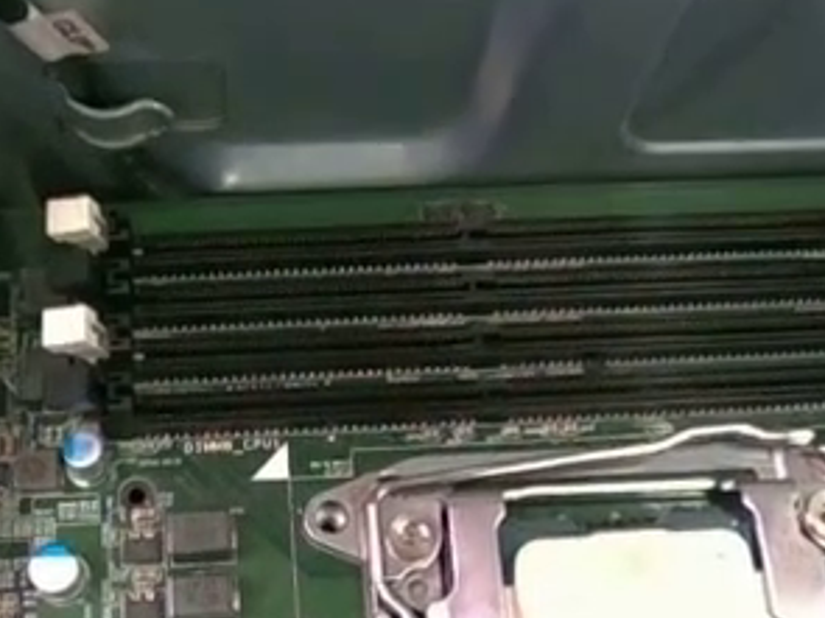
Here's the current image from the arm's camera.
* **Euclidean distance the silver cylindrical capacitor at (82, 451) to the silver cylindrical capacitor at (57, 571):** 0.020 m
